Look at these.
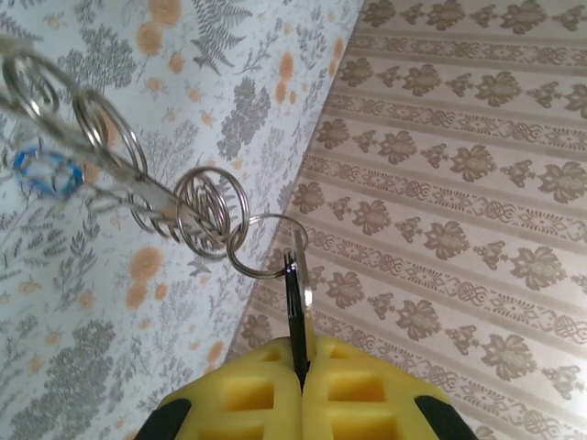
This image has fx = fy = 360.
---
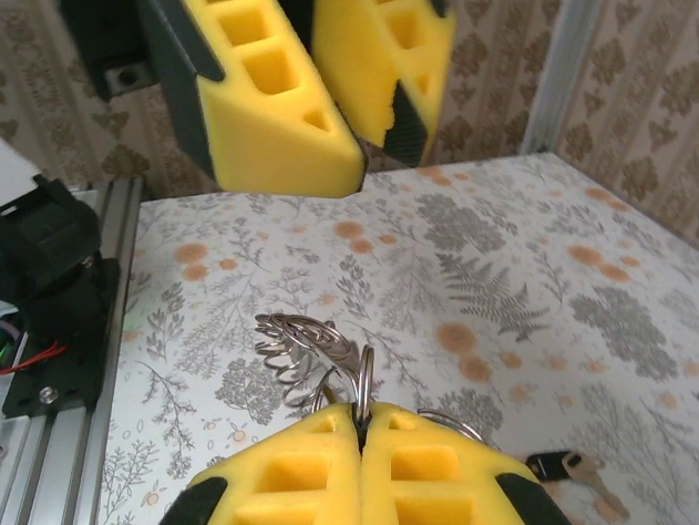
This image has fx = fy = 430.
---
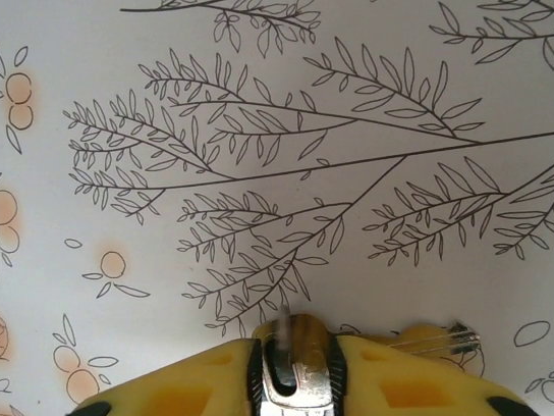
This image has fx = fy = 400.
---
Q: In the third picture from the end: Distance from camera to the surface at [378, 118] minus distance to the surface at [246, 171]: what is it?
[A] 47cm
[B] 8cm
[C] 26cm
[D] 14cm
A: D
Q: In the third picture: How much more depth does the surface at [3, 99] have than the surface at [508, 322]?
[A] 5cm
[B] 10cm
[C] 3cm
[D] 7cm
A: C
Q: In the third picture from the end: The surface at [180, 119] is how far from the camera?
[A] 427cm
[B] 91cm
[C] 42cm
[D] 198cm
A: C
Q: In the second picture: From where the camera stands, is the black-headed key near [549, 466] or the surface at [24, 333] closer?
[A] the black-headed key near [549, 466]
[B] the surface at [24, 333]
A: A
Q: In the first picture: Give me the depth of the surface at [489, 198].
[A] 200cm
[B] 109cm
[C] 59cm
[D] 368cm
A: C
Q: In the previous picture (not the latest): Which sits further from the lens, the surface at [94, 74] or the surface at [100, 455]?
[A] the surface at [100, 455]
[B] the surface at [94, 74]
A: A
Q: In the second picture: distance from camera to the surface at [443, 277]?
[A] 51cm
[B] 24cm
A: A
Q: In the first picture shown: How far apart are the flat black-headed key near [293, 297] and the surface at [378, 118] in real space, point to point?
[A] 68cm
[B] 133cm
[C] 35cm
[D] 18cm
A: A
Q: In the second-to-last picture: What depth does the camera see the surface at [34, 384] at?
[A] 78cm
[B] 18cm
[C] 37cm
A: C
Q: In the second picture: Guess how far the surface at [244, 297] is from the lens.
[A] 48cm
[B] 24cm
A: A
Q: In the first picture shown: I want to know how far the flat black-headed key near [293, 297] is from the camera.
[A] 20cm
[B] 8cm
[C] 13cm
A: B
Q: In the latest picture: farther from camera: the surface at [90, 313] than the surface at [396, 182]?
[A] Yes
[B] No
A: A
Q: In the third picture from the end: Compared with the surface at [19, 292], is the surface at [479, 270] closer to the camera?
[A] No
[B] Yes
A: A
